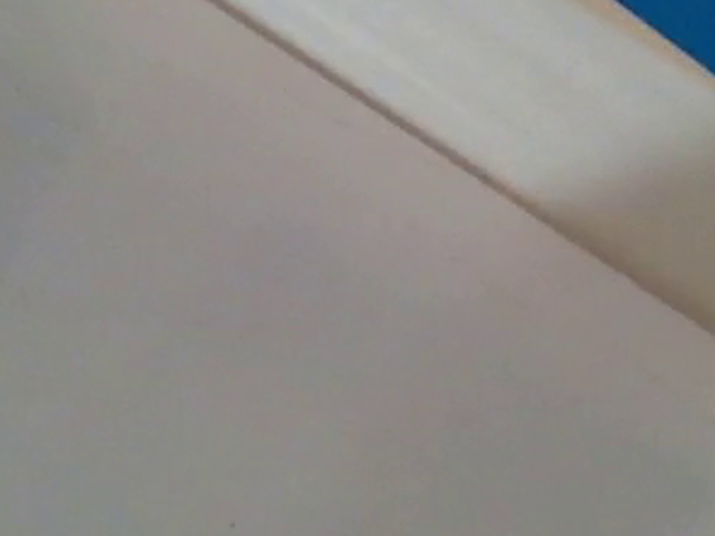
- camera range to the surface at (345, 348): 41.6 cm
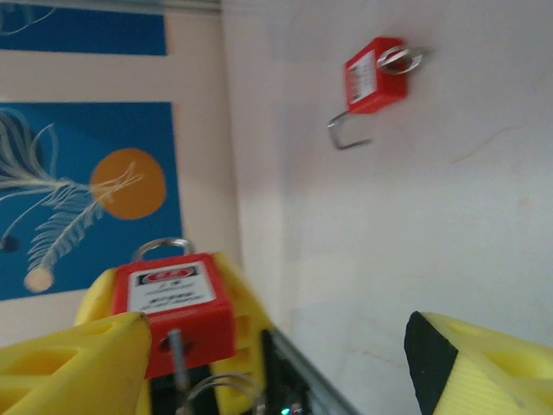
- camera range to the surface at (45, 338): 7.4 cm
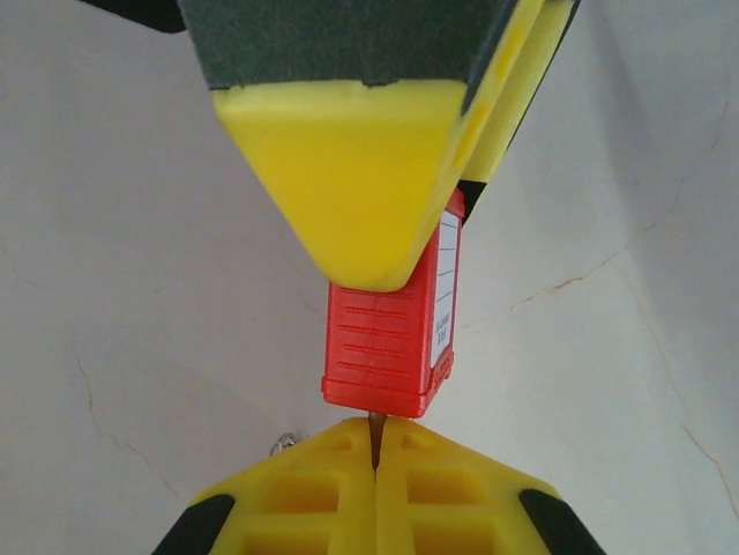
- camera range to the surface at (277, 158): 6.2 cm
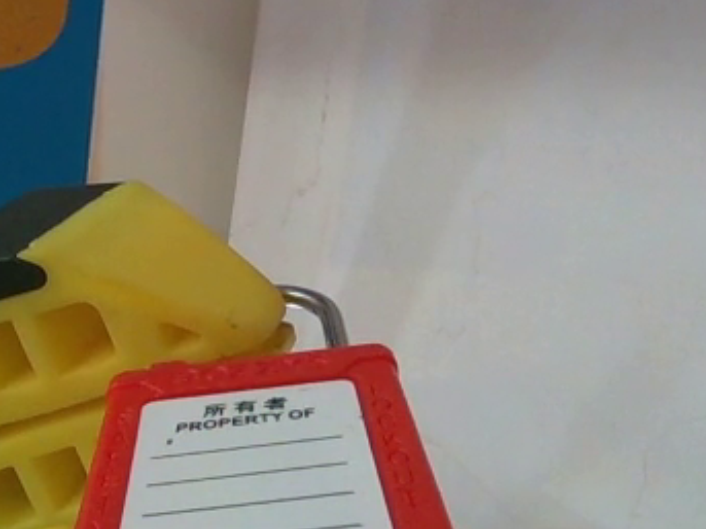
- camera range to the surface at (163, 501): 8.0 cm
